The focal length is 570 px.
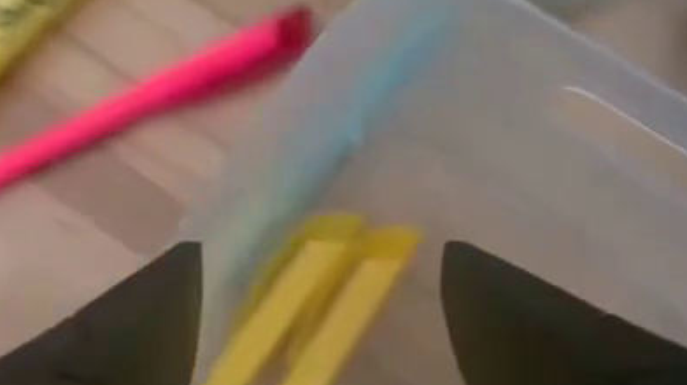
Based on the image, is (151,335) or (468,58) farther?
(468,58)

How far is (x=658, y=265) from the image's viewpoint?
7.30 inches

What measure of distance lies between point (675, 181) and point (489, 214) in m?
0.058

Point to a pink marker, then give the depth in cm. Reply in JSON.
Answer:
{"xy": [137, 102], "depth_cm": 18.6}

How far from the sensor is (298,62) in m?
0.195

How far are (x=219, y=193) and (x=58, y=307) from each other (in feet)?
0.221

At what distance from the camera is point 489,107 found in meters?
0.194

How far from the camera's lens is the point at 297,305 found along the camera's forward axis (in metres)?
0.180

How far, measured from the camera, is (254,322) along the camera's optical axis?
18.0cm

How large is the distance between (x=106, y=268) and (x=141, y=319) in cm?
12.9

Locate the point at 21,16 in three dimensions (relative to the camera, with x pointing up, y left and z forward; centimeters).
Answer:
(6.1, 11.1, 18.2)

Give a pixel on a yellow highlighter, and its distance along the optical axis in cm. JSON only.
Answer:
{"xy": [25, 6], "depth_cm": 18.2}

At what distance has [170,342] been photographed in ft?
0.263

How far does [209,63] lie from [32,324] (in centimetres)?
10.7

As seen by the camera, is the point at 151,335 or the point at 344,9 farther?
the point at 344,9

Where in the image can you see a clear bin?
[558, 149]

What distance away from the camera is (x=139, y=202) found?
0.619ft

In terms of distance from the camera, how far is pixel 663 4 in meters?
0.195

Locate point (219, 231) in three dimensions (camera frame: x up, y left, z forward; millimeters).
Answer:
(-13, 42, 187)
